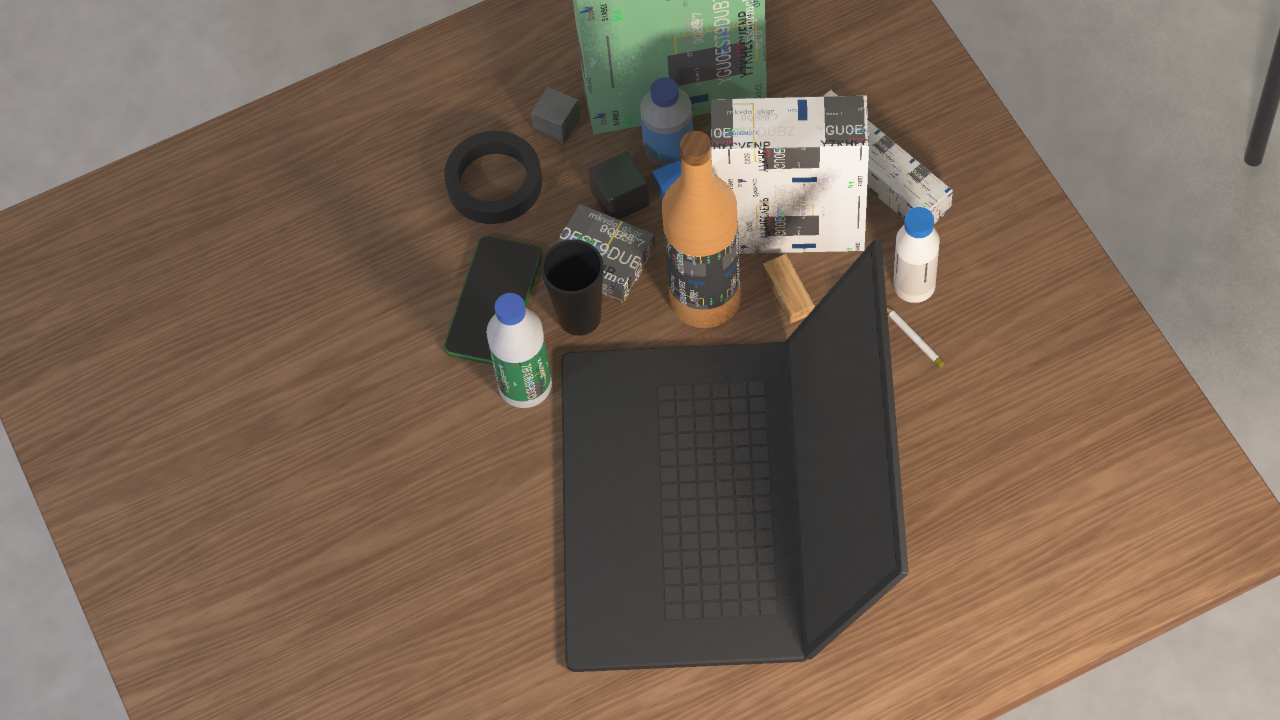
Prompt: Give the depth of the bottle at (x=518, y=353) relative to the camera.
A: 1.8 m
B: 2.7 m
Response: B

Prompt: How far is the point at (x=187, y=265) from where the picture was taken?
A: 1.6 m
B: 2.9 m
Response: B

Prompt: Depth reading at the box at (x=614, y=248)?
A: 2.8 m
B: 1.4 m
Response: A

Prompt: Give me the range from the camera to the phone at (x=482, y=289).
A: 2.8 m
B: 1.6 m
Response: A

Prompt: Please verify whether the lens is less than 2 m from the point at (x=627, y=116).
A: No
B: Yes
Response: A

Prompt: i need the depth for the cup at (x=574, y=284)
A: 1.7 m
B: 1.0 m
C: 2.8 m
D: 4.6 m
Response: C

